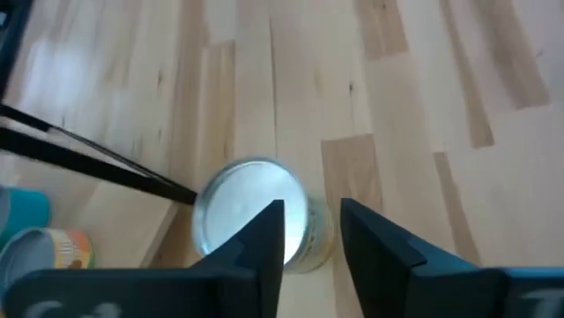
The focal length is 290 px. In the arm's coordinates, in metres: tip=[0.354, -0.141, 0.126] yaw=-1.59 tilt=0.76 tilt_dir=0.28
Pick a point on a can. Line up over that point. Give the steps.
Can: pixel (256, 181)
Where the gripper would land: (344, 244)
Gap right in the image ≈ -0.039 m
Gap up in the image ≈ 0.027 m
Image right, in the arm's axes = (cos(yaw), sin(yaw)) = (cos(-1.59), sin(-1.59)) = (-0.019, -1.000)
Image up, in the arm's axes = (-sin(yaw), cos(yaw)) = (1.000, -0.019)
Move = gap right × image right + gap up × image up = -0.039 × (-0.019, -1.000) + 0.027 × (1.000, -0.019) = (0.028, 0.038) m
New position = tip + move = (0.354, -0.141) + (0.028, 0.038) = (0.382, -0.103) m
Distance to move = √(0.028² + 0.038²) = 0.047 m
Already lined up (within 0.02 m)? 0.047 ≥ 0.02, so no
